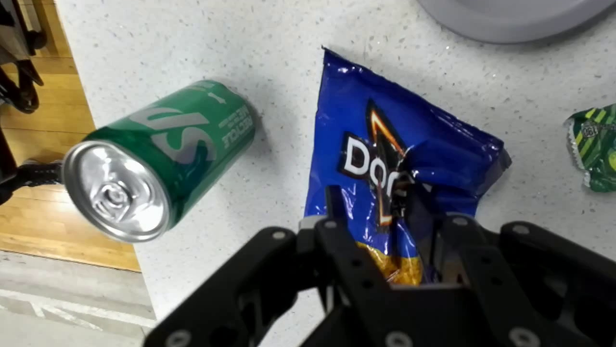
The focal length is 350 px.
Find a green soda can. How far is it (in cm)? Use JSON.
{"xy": [144, 166], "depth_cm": 14.6}
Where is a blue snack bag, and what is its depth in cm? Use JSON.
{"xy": [407, 145], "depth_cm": 16.7}
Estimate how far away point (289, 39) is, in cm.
21.3
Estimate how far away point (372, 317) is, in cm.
7.5
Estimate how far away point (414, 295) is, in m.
0.091
